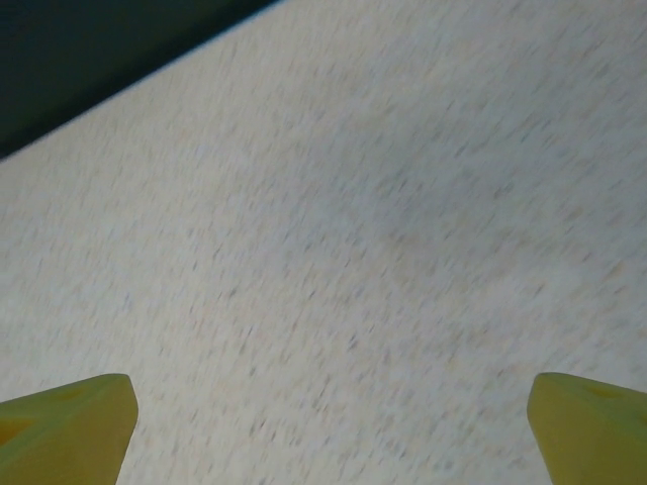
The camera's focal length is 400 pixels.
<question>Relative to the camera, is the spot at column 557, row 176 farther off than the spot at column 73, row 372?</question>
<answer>No</answer>
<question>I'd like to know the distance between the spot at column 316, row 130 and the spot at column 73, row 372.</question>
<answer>28.9 centimetres</answer>
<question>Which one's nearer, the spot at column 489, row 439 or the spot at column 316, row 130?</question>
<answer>The spot at column 489, row 439</answer>
